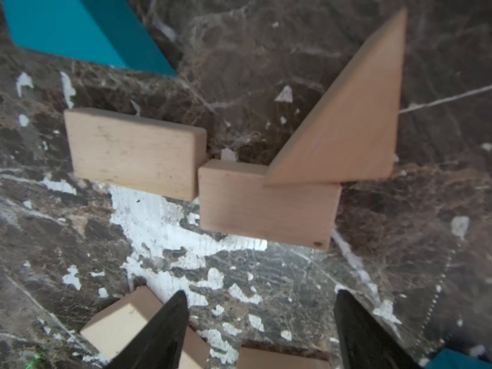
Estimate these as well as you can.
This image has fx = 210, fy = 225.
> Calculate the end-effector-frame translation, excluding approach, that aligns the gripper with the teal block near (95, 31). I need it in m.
left 0.05 meters, then up 0.10 meters
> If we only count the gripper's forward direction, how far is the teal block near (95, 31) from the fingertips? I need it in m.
roughly 0.01 meters
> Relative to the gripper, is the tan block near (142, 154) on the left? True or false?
true
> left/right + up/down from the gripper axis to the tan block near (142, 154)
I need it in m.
left 0.05 meters, then up 0.06 meters
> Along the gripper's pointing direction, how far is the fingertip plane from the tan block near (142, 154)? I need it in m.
roughly 0.02 meters
